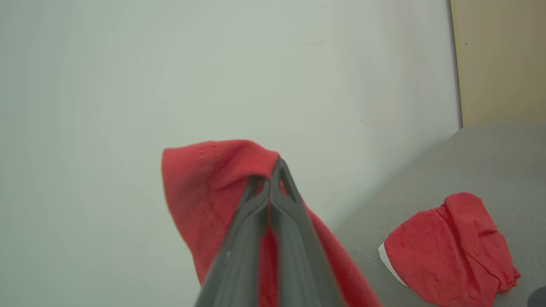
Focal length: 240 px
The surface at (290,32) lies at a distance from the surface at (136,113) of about 47.6 cm.
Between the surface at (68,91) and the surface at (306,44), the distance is 61.3 cm.
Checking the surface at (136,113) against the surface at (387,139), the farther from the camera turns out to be the surface at (387,139).
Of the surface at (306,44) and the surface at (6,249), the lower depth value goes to the surface at (6,249).
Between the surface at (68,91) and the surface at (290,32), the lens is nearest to the surface at (68,91).
